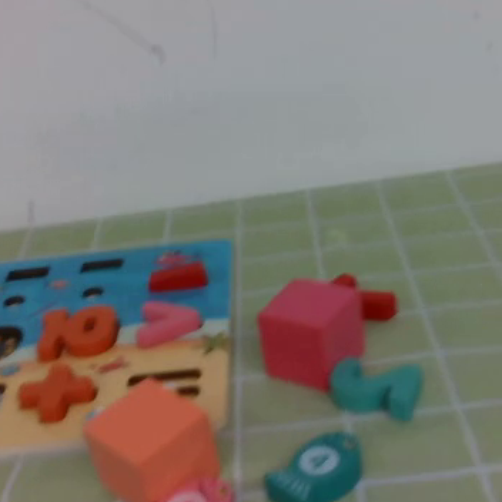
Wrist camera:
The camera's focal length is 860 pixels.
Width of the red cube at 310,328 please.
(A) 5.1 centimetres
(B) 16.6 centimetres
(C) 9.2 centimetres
(A)
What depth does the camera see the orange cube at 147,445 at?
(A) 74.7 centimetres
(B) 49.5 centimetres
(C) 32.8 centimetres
(C)
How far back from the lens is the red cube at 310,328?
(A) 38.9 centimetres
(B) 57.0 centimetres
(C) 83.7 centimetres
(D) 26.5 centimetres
(A)
